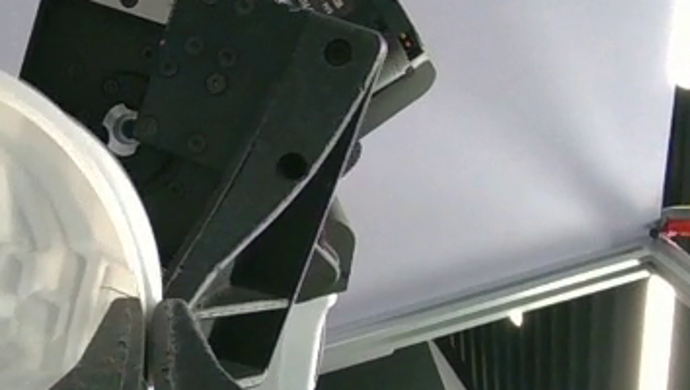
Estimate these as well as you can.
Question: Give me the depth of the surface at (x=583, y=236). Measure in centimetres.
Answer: 101.7 centimetres

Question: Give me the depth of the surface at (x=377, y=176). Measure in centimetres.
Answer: 88.2 centimetres

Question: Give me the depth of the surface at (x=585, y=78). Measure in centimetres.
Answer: 91.7 centimetres

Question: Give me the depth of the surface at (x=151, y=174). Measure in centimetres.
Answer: 25.2 centimetres

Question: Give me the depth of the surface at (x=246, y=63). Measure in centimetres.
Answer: 23.3 centimetres

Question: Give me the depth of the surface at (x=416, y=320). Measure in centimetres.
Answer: 97.3 centimetres

